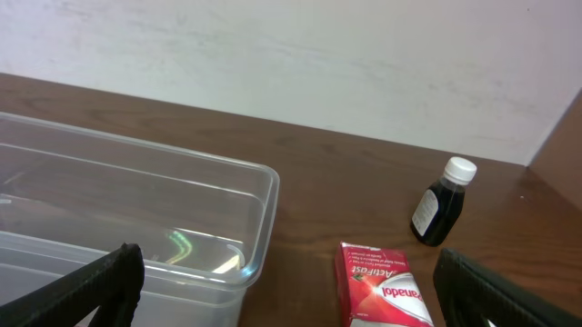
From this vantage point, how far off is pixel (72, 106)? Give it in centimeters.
51.2
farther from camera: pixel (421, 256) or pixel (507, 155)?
pixel (507, 155)
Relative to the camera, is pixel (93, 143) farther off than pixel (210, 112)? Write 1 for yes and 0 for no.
0
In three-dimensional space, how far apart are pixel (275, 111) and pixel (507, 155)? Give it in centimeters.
51.3
